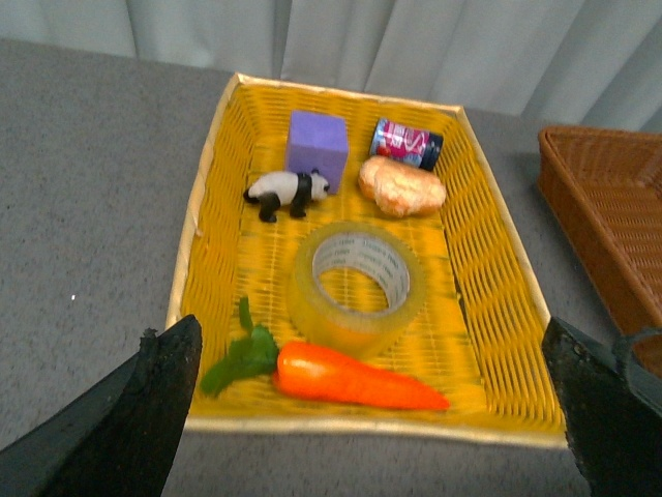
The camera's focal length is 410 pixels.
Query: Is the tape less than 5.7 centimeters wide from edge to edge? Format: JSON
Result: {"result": false}
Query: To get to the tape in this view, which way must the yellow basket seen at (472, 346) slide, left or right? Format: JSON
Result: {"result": "left"}
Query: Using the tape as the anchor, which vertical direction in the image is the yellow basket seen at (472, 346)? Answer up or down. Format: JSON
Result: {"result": "down"}
